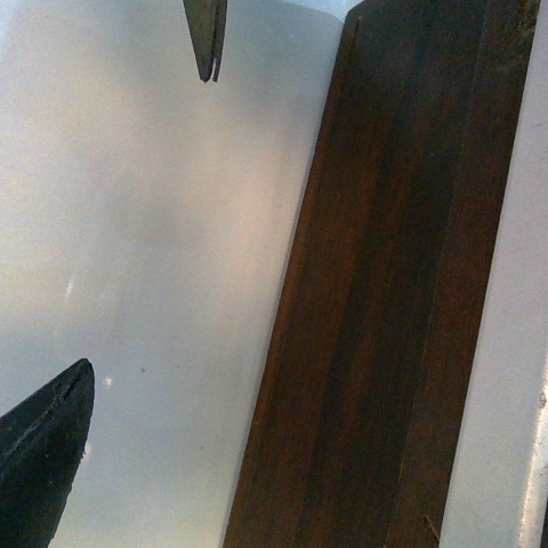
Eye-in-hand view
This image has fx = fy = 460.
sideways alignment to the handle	Right by 4.3 cm
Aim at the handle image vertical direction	Up
